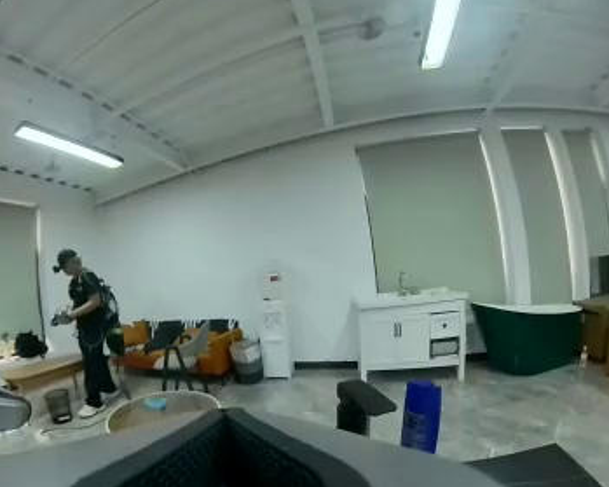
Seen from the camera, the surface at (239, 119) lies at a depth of 9 ft.
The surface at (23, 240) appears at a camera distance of 8 ft.
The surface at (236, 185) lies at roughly 11 ft from the camera.
